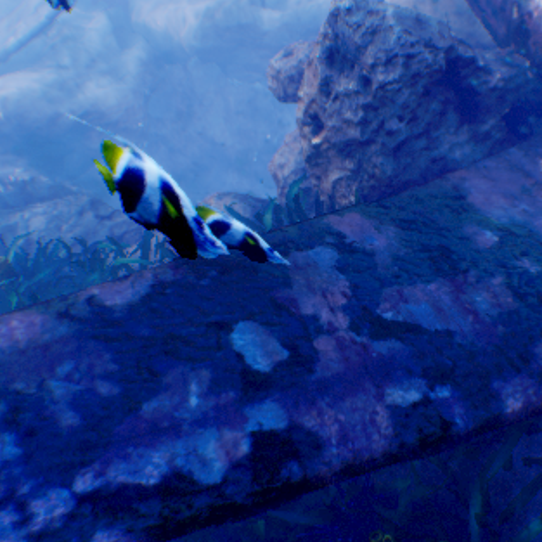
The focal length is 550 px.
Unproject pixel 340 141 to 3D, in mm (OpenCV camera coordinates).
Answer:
(752, -1357, 5728)

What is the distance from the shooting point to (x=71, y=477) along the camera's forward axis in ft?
10.1

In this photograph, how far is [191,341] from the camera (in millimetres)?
3854

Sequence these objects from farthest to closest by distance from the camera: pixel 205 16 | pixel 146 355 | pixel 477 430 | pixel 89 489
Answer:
pixel 205 16
pixel 146 355
pixel 477 430
pixel 89 489

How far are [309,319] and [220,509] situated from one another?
1472mm

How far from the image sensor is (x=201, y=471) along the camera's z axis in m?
3.12

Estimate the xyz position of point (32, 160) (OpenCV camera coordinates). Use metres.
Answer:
(-5.01, -2.40, 12.90)

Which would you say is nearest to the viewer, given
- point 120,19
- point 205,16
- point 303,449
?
point 303,449

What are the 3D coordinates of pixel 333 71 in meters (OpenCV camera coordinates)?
(0.64, -1.97, 5.43)

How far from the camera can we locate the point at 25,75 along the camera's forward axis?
13.3 m

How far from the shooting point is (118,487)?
9.97 feet

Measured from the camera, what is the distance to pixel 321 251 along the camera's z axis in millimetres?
4534

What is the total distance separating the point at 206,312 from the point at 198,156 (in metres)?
12.3

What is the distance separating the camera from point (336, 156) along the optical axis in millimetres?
5905

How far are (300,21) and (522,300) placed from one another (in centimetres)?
1120

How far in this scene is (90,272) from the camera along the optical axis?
6.84 m

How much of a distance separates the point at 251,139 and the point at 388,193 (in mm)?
11450

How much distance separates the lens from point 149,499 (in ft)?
9.80

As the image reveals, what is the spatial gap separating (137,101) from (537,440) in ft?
39.0

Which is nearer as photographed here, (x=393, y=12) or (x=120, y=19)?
(x=393, y=12)

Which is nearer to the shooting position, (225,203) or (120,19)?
(225,203)

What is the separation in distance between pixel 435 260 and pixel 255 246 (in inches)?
88.0

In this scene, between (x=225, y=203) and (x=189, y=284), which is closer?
(x=189, y=284)
